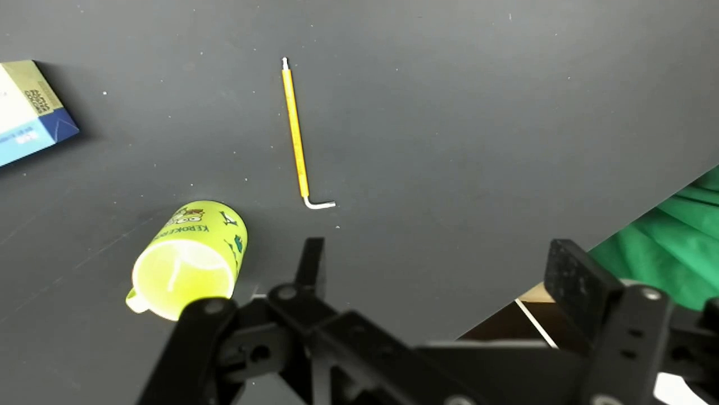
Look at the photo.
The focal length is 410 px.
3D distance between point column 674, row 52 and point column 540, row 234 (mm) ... 237
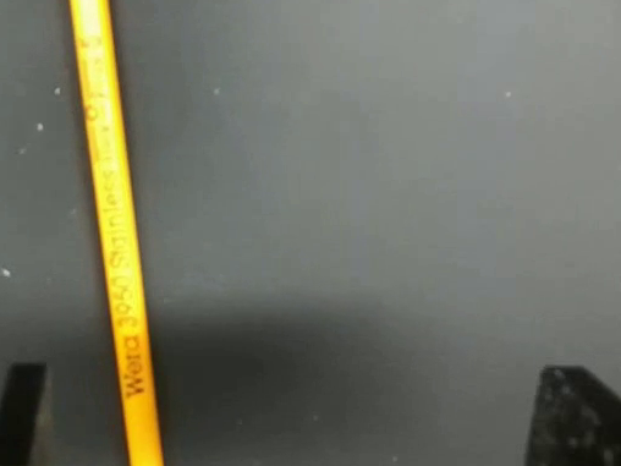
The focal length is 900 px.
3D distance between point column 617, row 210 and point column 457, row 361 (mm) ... 51
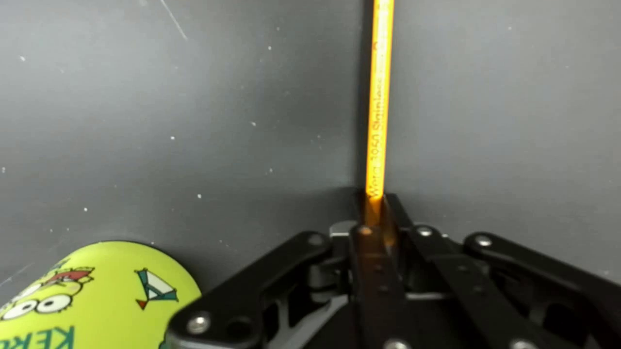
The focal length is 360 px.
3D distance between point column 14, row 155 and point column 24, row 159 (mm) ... 5
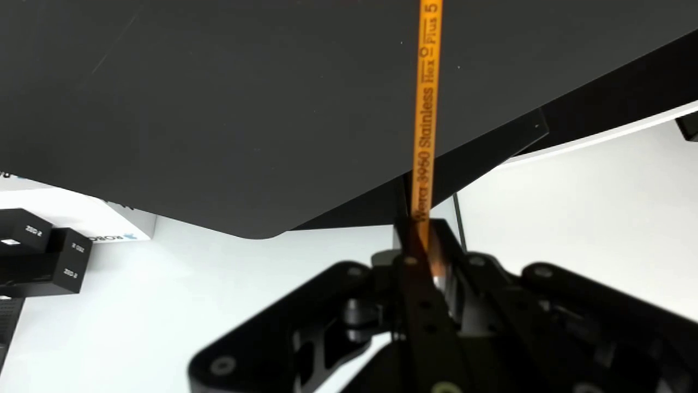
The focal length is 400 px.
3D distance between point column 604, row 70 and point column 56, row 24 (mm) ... 544
